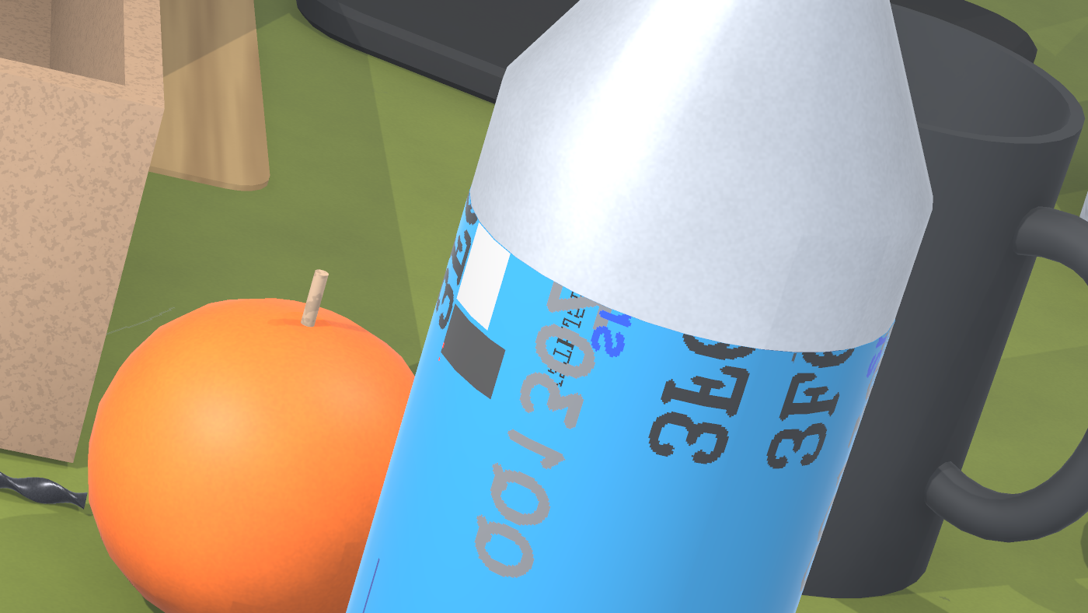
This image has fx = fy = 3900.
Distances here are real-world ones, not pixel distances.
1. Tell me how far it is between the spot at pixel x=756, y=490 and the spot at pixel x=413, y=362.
Best guess: 0.255 metres.
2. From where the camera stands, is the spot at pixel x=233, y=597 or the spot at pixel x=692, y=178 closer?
It's the spot at pixel x=692, y=178.
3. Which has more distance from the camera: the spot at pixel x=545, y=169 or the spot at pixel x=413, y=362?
The spot at pixel x=413, y=362 sits farther back.
